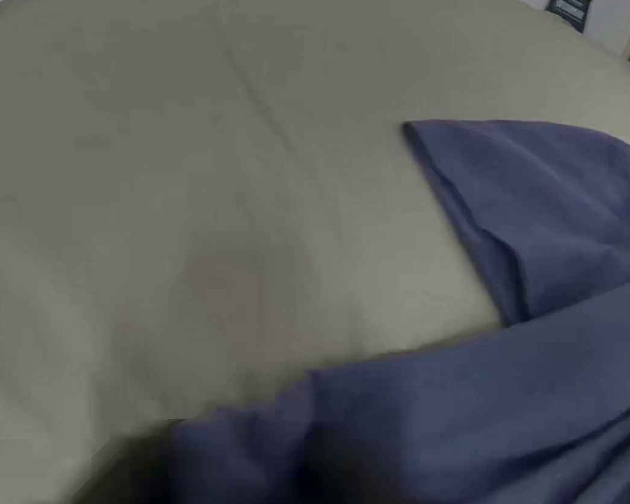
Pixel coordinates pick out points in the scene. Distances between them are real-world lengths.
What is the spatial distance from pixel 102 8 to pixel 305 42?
296mm

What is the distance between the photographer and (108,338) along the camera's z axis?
4.17 inches

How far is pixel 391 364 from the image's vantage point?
113mm

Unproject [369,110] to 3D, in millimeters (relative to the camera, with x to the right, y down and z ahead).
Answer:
(34, -83, 194)

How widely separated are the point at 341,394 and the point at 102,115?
0.662 feet

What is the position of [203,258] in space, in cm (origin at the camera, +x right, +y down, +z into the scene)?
(-4.3, 0.2, 12.8)

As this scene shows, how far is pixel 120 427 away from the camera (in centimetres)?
9.0

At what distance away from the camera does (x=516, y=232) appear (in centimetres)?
15.3

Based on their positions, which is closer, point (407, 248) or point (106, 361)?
point (106, 361)

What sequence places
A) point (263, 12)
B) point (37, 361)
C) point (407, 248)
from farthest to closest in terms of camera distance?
1. point (263, 12)
2. point (407, 248)
3. point (37, 361)

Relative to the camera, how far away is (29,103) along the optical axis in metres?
0.183

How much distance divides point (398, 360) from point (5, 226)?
0.630 ft

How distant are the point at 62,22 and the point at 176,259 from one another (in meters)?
0.422

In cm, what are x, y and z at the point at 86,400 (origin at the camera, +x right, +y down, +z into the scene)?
(-7.8, 5.1, 9.3)

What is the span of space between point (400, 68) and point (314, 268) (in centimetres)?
18.9

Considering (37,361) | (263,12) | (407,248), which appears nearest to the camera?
(37,361)

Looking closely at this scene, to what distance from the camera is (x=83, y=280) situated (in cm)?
11.6

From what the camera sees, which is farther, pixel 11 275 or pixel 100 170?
pixel 100 170

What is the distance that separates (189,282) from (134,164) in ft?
0.250

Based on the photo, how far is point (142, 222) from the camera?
0.439ft

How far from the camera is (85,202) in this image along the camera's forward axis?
13.7 centimetres

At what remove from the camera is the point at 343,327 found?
12.1 centimetres
